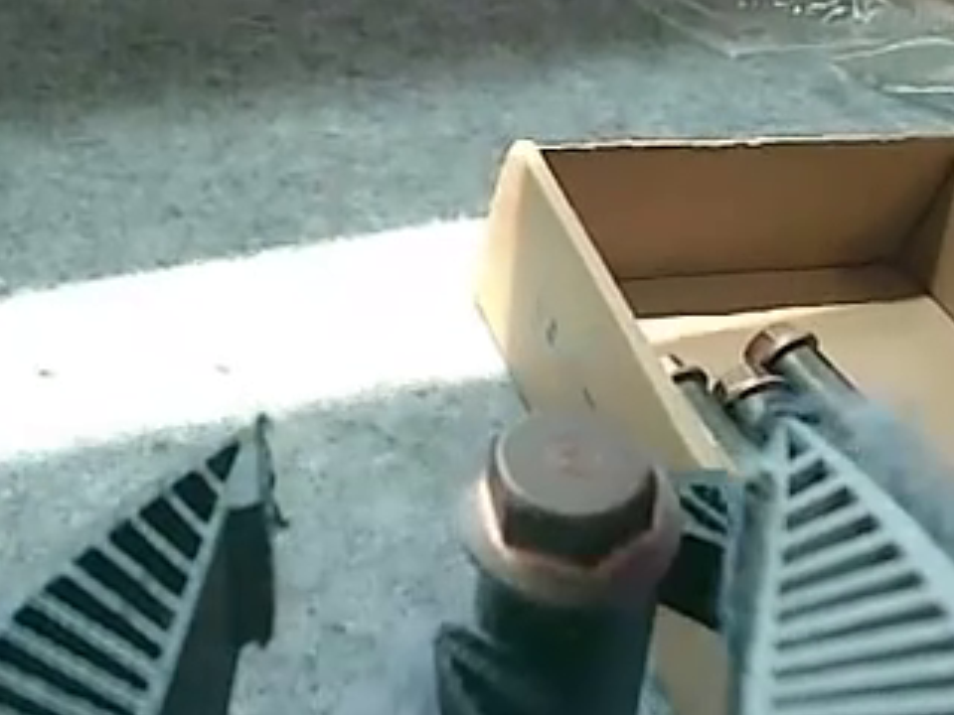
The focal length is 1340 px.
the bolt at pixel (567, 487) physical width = 1.6 centimeters
